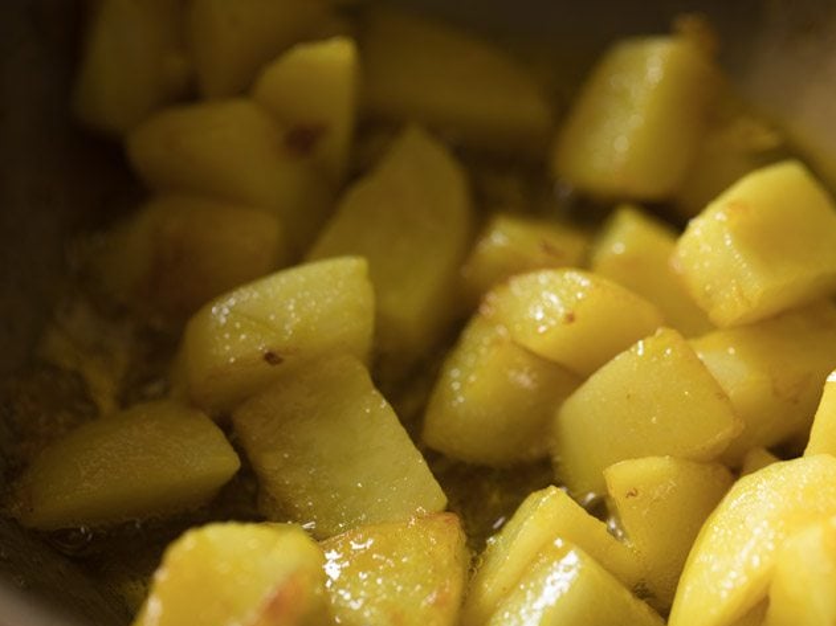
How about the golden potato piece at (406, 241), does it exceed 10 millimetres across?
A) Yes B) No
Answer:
A)
